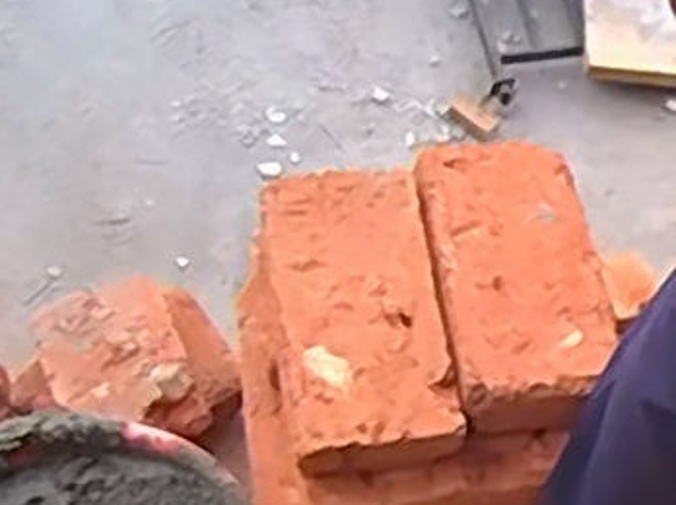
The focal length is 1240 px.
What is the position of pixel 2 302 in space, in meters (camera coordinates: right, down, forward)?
(-0.657, 0.097, 2.419)

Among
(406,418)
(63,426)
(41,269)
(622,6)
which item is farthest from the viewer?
(622,6)

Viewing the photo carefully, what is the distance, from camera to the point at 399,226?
77.1 cm

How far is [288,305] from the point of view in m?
0.735

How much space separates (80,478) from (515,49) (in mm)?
2185

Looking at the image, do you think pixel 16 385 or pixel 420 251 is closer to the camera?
pixel 420 251

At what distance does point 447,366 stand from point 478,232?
0.095 m

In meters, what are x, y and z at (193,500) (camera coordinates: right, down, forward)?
(-0.092, 0.158, 0.781)

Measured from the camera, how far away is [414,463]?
2.415 feet

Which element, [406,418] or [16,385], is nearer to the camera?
[406,418]

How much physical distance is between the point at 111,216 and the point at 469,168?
1819 millimetres

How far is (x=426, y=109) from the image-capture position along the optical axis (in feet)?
9.045

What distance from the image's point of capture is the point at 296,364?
71.8 cm

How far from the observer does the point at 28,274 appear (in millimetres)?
2460

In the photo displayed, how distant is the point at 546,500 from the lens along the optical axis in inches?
28.93

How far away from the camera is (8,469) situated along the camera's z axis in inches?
30.47

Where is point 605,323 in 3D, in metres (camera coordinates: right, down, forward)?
(0.159, 0.042, 0.741)

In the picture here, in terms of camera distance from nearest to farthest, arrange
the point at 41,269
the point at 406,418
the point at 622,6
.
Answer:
1. the point at 406,418
2. the point at 41,269
3. the point at 622,6

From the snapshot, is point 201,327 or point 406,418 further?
point 201,327

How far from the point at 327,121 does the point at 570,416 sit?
79.73 inches

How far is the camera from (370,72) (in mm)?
2818

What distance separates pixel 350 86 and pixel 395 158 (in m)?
0.208

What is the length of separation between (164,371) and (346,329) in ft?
0.634
